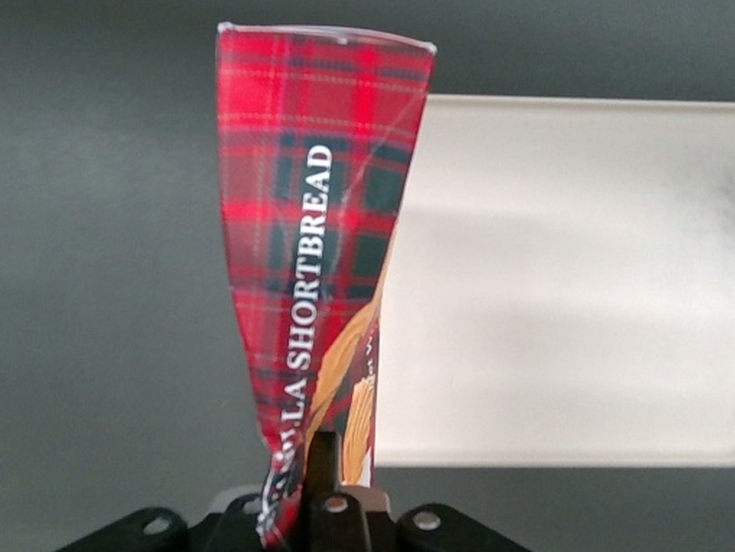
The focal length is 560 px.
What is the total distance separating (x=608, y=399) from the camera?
1.405 ft

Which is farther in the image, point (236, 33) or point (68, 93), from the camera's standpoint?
point (68, 93)

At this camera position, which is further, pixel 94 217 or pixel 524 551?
pixel 94 217

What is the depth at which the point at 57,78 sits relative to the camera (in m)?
0.39

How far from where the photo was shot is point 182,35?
38.6 centimetres

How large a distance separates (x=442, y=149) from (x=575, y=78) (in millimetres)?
106

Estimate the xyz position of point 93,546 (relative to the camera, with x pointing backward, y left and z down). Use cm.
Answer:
(-10.0, 5.0, 5.0)

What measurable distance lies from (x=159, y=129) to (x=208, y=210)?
2.61 inches

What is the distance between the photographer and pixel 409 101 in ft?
0.34

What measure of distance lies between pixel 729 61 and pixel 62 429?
0.56 metres

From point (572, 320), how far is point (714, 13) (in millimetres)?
236

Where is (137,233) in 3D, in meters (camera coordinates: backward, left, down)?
(-0.399, 0.167, -0.031)

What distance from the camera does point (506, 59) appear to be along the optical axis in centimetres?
39.8

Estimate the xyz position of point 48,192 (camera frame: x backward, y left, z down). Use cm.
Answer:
(-39.3, 23.0, -6.0)

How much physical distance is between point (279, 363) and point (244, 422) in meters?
0.34

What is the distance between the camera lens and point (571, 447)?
0.43 m

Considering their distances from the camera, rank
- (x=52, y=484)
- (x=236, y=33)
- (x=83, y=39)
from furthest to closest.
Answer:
(x=52, y=484)
(x=83, y=39)
(x=236, y=33)

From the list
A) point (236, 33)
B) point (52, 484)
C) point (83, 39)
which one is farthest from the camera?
point (52, 484)

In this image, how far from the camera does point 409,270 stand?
0.41m

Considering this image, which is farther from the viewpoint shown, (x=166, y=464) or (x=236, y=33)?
(x=166, y=464)

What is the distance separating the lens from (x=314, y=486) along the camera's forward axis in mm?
127

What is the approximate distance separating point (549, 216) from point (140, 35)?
1.040ft

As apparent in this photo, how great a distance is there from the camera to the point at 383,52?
102 millimetres
